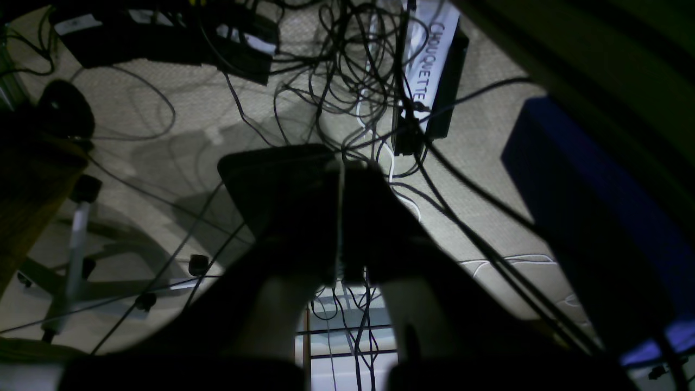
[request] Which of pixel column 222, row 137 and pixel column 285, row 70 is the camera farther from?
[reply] Pixel column 222, row 137 is further away.
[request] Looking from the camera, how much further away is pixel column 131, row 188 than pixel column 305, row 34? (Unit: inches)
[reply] It's 8.9 inches deeper.
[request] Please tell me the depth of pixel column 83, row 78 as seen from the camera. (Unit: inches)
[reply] Depth: 21.9 inches.
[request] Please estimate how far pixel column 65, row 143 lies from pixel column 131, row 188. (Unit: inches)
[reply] 6.3 inches
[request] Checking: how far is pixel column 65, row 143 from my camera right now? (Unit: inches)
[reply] It's about 25.9 inches away.
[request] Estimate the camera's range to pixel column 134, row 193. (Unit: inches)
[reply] It's roughly 30.2 inches from the lens.
